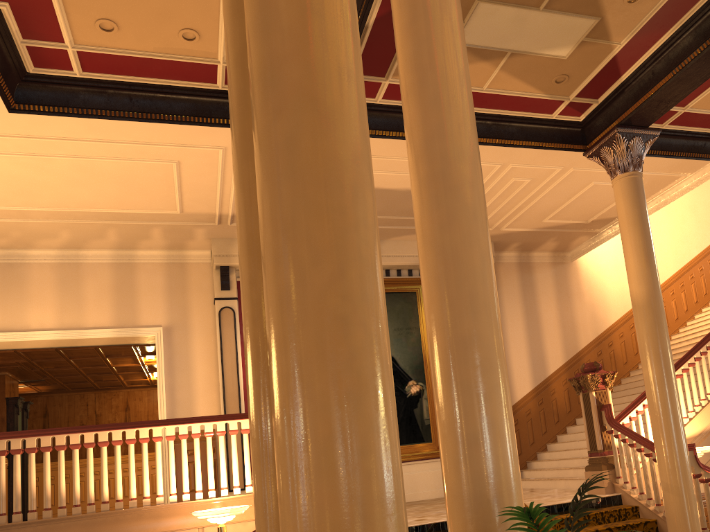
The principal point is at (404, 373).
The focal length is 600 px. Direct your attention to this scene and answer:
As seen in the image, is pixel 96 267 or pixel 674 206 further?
pixel 674 206

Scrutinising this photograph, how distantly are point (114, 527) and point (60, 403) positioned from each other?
9822mm

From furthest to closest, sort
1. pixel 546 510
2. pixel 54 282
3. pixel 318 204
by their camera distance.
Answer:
pixel 54 282, pixel 546 510, pixel 318 204

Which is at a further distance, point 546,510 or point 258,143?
point 546,510

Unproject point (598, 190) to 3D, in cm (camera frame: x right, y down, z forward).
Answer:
(320, -303, 1000)

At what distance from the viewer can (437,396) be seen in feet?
8.92

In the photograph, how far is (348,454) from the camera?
1.54 m

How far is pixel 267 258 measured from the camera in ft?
5.53

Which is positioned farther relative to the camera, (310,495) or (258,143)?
(258,143)

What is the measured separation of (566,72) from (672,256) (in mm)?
8781

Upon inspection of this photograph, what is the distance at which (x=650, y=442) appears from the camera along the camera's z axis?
7.28m

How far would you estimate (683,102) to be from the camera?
7.38m

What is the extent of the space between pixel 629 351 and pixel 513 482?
11512 mm

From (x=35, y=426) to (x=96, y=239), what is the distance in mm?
6695

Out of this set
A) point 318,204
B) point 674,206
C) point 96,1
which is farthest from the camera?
point 674,206

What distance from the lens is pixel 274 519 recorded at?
2.30 m

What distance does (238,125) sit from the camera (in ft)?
8.40

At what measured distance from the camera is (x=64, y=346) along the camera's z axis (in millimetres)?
10166

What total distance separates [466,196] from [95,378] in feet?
41.1

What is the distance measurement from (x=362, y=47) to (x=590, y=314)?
8736 mm

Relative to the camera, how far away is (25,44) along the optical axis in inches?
205

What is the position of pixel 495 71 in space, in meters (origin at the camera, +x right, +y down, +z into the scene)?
(0.93, -3.19, 6.35)

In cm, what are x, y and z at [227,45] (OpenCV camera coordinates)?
(-79, -145, 266)
